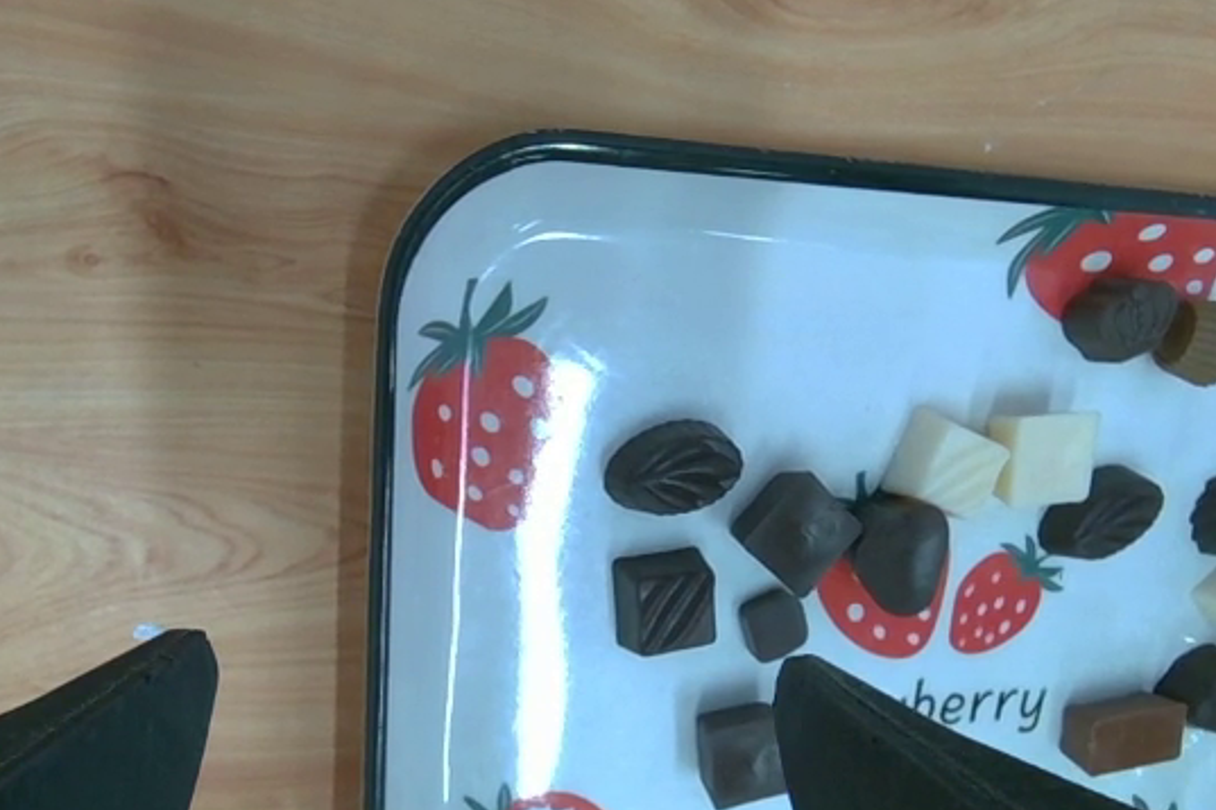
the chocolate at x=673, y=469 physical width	2.4 centimeters.
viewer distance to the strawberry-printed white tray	25.5 centimeters.
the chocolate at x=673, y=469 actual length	3.6 centimeters.
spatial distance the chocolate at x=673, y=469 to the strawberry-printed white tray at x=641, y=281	5.0 centimeters.
